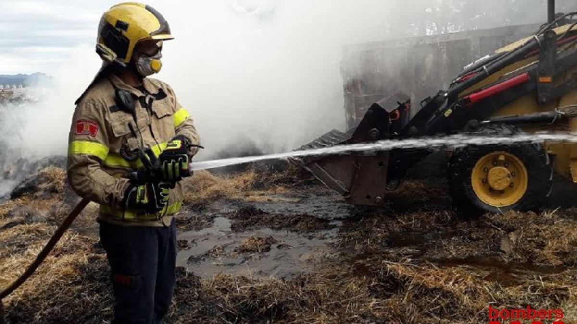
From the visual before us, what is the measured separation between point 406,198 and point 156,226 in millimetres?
5268

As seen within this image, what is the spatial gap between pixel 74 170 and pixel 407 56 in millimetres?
8257

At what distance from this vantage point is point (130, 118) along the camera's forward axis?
2.71m

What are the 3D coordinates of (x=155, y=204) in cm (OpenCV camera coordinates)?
(-71, 23, 262)

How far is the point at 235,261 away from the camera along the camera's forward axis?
17.6 feet

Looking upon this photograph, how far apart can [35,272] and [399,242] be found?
3913 millimetres

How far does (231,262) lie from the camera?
17.5 feet

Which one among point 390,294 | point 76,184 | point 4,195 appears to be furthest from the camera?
point 4,195

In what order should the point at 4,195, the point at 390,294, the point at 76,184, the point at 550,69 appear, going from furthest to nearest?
1. the point at 4,195
2. the point at 550,69
3. the point at 390,294
4. the point at 76,184

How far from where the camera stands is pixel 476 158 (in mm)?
5809

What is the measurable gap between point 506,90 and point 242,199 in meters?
4.40

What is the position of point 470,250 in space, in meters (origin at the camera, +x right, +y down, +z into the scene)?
(1.87, 0.91, 5.03)

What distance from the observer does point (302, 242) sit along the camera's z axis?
586 cm

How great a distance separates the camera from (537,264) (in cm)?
457

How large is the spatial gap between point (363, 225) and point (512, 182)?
1.85 metres

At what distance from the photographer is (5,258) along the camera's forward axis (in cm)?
584

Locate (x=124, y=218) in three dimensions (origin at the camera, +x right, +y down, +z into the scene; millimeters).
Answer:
(-899, 311, 2676)

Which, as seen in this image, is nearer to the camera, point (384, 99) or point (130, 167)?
point (130, 167)

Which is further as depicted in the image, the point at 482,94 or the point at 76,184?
the point at 482,94

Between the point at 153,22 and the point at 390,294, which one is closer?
the point at 153,22

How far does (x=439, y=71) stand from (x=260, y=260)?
235 inches

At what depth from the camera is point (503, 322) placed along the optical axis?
11.4 ft

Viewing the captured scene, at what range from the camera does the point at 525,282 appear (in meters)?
4.12
